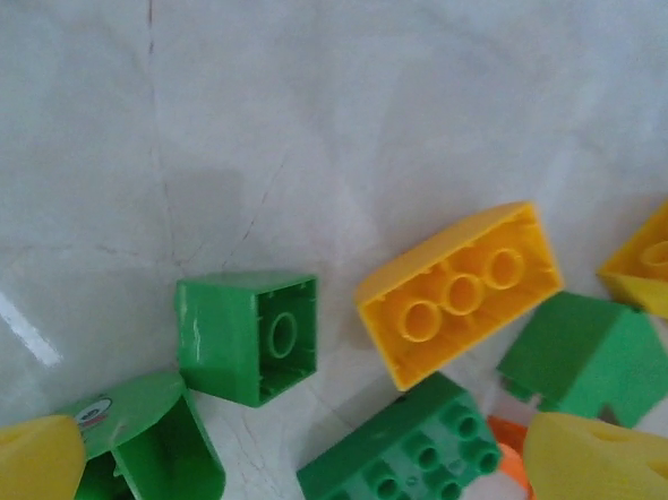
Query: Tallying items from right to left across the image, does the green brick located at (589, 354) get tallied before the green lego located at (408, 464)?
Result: yes
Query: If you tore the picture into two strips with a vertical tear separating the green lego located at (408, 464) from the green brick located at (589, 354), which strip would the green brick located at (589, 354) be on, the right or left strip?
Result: right
